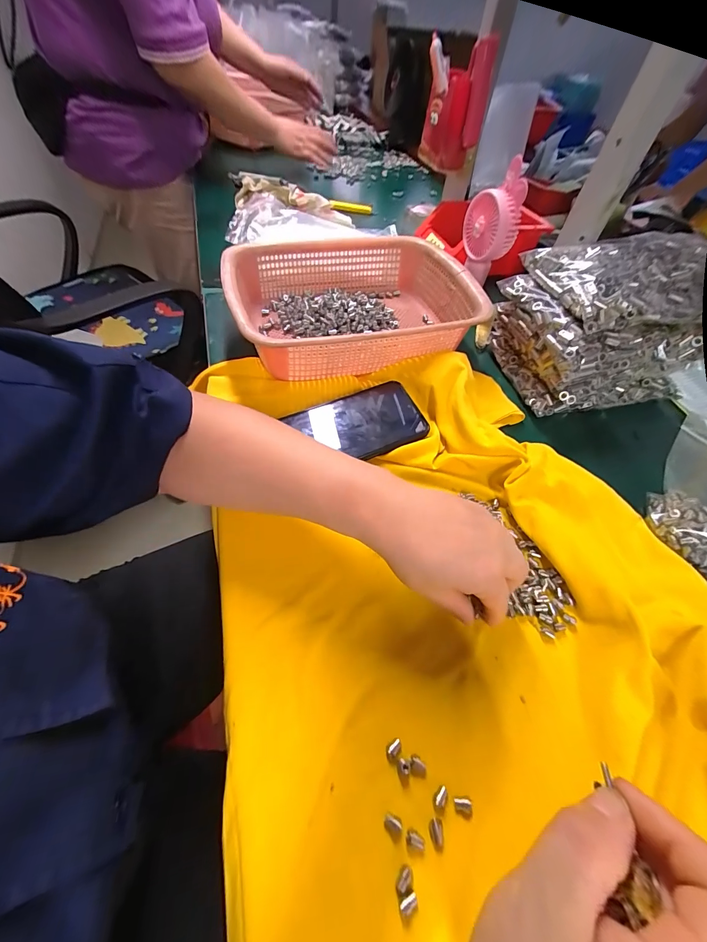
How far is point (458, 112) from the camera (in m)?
0.458
